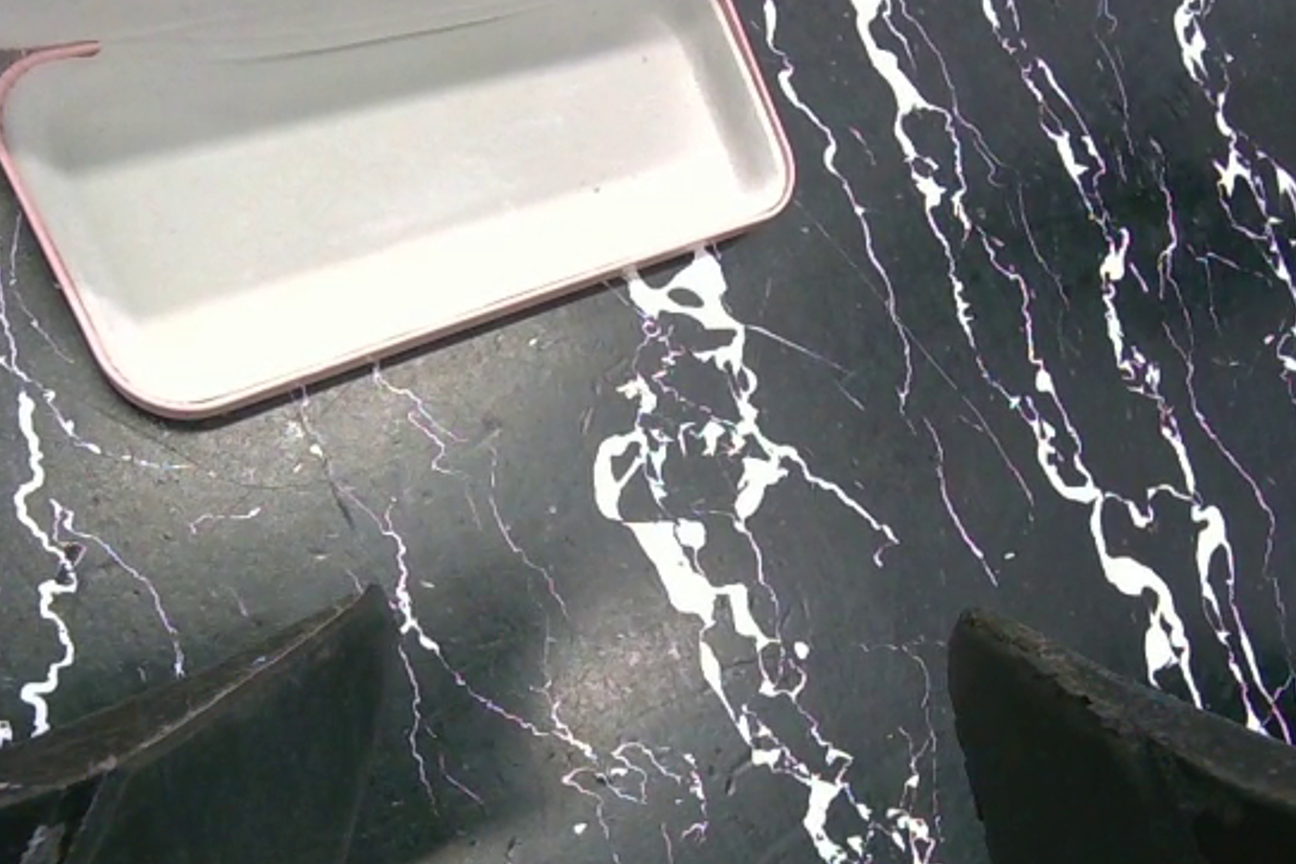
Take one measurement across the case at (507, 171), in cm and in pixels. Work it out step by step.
Physical size ≈ 16.7 cm
Edge pixels: (8, 171), (793, 171)
Apparent size = 793 - 8 = 785 px
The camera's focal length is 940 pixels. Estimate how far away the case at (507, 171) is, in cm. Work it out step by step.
Depth = focal length · physical size / apparent size = 940 · 16.7 / 785 = 20.0 cm
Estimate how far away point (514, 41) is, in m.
0.219
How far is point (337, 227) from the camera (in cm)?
19.7
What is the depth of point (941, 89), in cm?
28.3
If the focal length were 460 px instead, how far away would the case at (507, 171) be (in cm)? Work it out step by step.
Depth = focal length · physical size / apparent size = 460 · 16.7 / 785 = 9.8 cm
